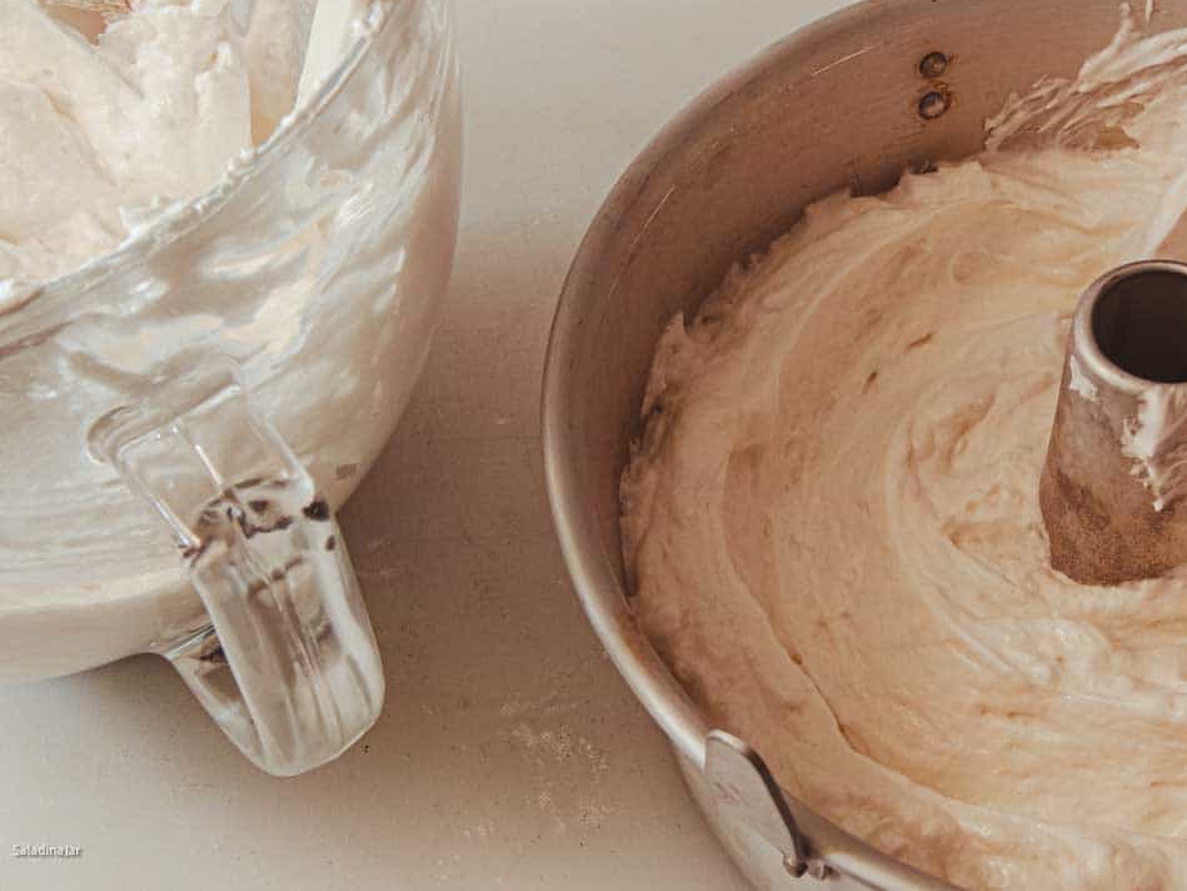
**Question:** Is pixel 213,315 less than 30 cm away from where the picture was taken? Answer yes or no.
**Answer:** No.

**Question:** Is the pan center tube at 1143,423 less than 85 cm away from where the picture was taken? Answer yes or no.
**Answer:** Yes.

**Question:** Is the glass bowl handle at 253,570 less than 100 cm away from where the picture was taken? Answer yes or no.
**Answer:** Yes.

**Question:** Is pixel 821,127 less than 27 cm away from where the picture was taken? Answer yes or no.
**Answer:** No.

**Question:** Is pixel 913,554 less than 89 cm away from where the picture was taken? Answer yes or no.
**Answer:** Yes.

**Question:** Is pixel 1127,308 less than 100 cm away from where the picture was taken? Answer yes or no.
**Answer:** Yes.

